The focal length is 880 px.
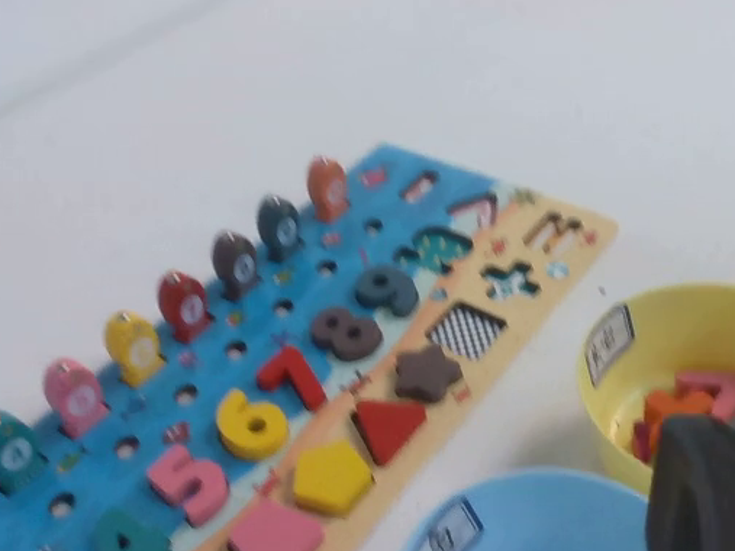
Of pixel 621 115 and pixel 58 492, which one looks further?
pixel 621 115

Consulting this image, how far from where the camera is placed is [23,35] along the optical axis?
712 millimetres

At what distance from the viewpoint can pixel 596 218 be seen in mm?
510

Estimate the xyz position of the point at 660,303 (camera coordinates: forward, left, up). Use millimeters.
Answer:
(403, -135, -13)

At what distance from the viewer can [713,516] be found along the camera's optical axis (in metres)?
0.08

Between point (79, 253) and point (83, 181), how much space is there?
3.37 inches

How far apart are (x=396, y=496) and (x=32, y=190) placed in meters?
0.38

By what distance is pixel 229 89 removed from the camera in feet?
2.32

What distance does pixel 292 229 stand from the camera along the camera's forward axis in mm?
518

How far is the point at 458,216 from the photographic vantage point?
53.1 cm

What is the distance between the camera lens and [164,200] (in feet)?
1.96

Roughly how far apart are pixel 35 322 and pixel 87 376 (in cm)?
10.0

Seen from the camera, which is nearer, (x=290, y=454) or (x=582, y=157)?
(x=290, y=454)

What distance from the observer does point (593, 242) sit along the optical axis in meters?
0.49

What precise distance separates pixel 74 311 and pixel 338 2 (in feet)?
1.37

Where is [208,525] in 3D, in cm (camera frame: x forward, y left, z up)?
(38.5, 6.9, -10.9)

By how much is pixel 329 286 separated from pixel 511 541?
20.2cm

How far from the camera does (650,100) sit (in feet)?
1.97

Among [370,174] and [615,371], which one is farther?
[370,174]

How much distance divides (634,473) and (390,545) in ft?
0.34

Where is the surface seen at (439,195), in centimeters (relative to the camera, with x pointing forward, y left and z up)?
(55.0, -4.5, 5.0)
